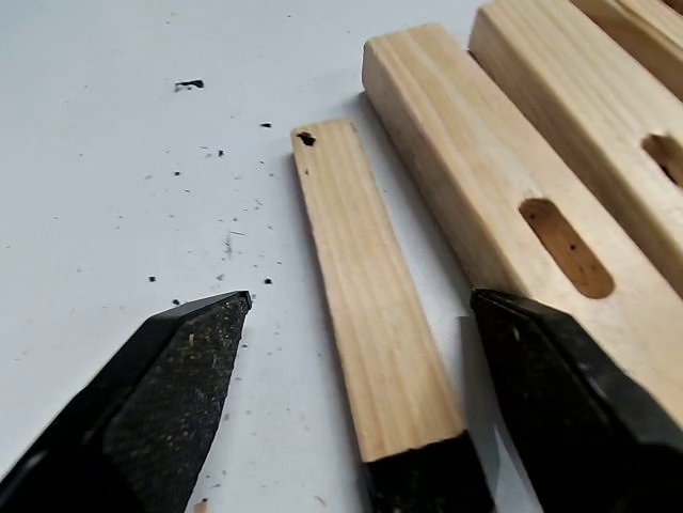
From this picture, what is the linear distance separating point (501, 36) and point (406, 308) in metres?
0.114

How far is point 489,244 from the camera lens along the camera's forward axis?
90mm

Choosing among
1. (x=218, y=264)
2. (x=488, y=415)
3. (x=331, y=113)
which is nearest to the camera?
(x=488, y=415)

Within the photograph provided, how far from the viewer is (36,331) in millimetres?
99

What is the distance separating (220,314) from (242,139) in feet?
0.283

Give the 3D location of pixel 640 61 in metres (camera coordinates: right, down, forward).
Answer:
(0.109, -0.082, 0.121)

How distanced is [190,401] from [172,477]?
1.4 cm

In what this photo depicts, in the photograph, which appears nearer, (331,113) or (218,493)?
(218,493)

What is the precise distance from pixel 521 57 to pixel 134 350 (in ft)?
0.492

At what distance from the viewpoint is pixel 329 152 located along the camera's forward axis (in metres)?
0.119

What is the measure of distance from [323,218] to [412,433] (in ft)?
0.222

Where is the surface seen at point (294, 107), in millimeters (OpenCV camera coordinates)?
(-26, -73, 140)

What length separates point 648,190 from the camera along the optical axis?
3.58 inches

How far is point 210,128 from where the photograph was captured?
13.7cm

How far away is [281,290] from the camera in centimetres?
10.4

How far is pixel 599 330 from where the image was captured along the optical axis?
0.257 ft

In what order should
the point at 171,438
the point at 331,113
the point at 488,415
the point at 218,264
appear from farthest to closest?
the point at 331,113 > the point at 218,264 > the point at 488,415 > the point at 171,438

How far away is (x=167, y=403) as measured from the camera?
0.201 feet

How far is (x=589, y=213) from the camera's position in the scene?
0.092 metres

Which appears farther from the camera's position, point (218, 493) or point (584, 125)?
point (584, 125)

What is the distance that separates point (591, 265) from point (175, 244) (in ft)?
0.421

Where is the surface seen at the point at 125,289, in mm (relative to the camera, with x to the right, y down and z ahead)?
(-74, 4, 105)
